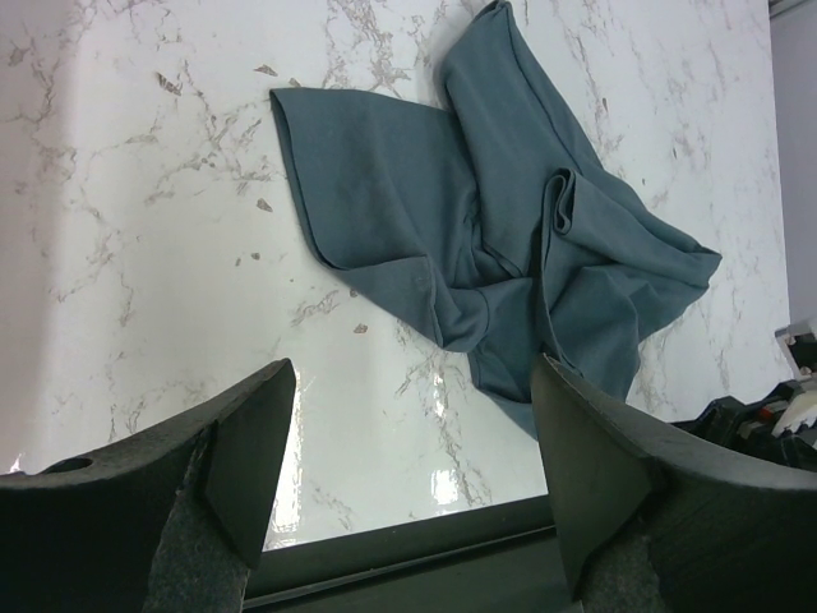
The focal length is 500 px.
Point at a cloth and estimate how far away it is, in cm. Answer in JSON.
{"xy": [475, 217], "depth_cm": 39.6}
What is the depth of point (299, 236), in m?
0.332
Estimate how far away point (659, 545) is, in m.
0.070
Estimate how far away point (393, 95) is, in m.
0.381
